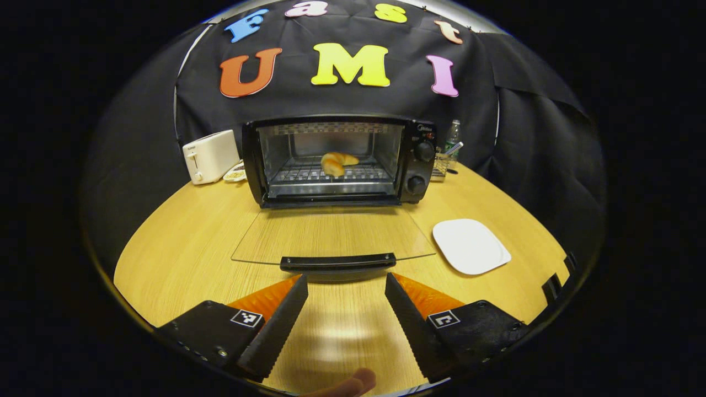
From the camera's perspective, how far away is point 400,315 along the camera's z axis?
0.312 feet

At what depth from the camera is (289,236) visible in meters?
0.260

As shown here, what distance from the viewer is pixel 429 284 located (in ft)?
0.606

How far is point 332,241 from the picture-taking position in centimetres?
25.5

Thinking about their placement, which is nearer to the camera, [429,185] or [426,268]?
[426,268]

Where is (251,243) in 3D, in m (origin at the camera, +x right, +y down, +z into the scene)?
(-0.156, 0.073, 0.238)

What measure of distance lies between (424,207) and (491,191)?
291 millimetres

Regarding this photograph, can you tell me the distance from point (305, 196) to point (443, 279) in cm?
26.9

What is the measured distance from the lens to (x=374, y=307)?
6.41 inches

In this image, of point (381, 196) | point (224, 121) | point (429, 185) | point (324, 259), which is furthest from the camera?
point (224, 121)

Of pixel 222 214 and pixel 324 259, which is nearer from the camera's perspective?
pixel 324 259

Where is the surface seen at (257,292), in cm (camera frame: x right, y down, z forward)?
(-6.7, 7.4, 9.8)

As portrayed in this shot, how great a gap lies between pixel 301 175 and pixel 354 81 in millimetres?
531

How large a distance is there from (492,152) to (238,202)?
44.99 inches

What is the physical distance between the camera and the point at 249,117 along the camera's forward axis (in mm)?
563

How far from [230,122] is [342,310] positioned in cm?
83.3

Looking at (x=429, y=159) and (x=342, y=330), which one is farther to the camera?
(x=429, y=159)

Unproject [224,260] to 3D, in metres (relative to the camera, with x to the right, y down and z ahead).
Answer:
(-0.188, 0.098, 0.198)

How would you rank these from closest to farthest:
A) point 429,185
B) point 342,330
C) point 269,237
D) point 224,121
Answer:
1. point 342,330
2. point 269,237
3. point 429,185
4. point 224,121

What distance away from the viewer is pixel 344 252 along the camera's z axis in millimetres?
235

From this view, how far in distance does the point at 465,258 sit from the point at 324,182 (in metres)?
0.291

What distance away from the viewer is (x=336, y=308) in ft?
0.528

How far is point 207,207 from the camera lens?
312mm
